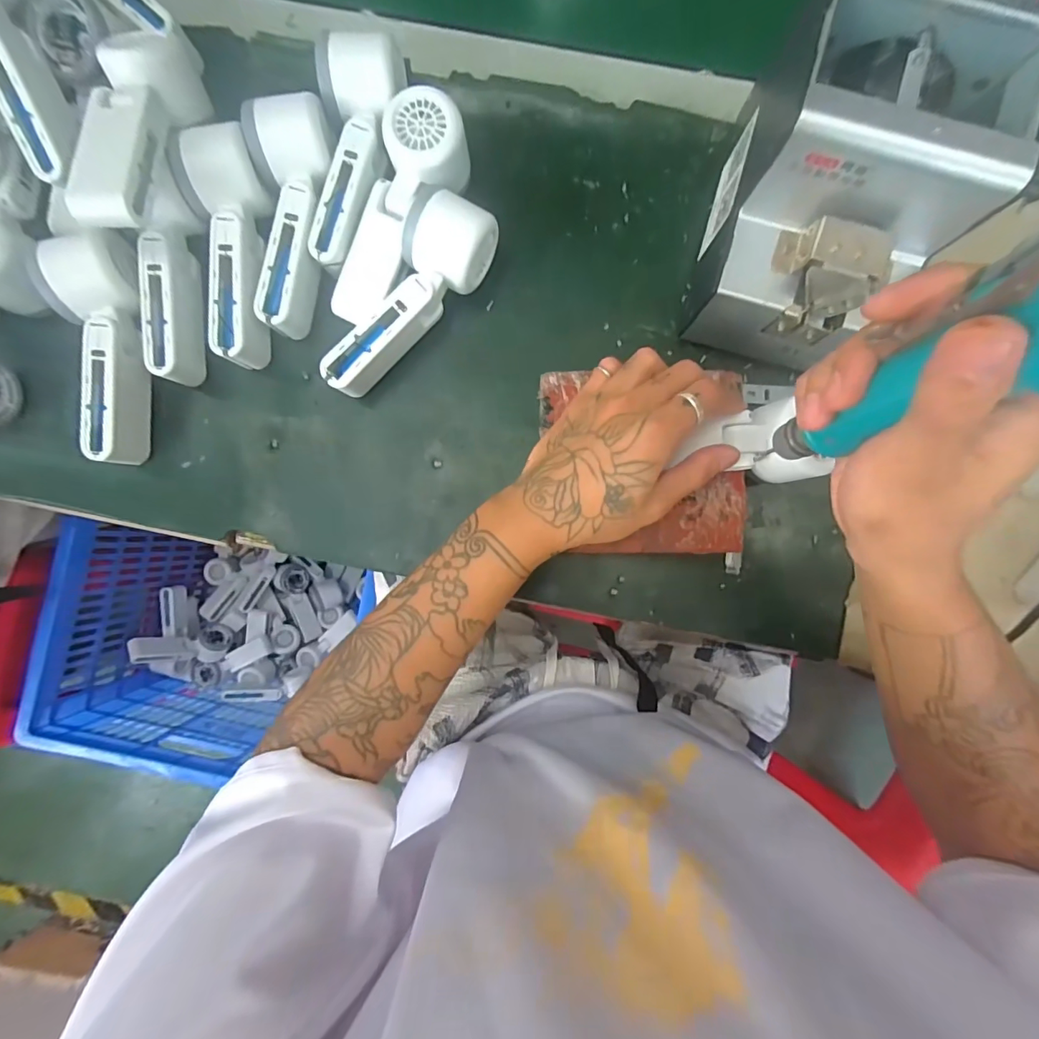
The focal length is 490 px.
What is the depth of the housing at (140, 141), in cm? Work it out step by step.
Edge pixels: (136, 31), (136, 230)
Actual size ≈ 13.9 cm
Apparent size = 230 - 31 = 199 px
Depth = focal length * actual size / apparent size = 490 * 13.9 / 199 = 34.2 cm
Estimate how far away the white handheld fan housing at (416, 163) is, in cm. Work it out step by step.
Edge pixels: (425, 86), (359, 323)
Actual size ≈ 18.9 cm
Apparent size = sqrt((425 - 359)^2 + (323 - 86)^2) = 246 px
Depth = focal length * actual size / apparent size = 490 * 18.9 / 246 = 37.6 cm
